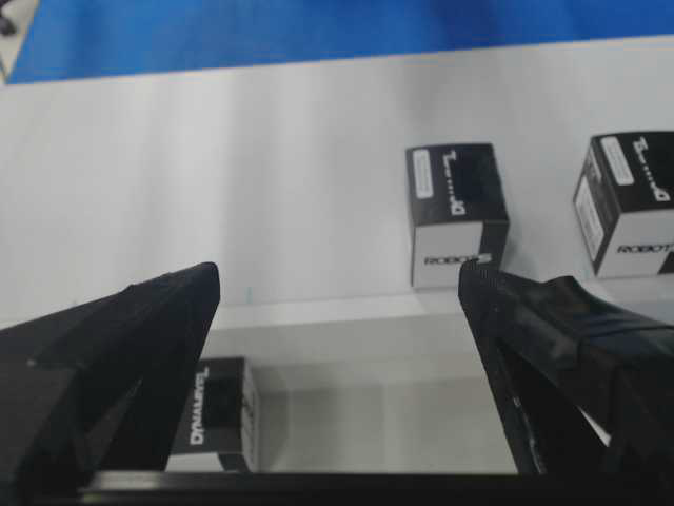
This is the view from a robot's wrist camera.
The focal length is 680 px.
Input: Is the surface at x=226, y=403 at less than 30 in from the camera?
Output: yes
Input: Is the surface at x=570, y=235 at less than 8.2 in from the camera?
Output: no
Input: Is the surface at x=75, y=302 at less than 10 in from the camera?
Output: no
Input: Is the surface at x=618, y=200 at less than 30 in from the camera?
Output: yes
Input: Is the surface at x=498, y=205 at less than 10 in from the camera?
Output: no
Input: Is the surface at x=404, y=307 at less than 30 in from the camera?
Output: yes
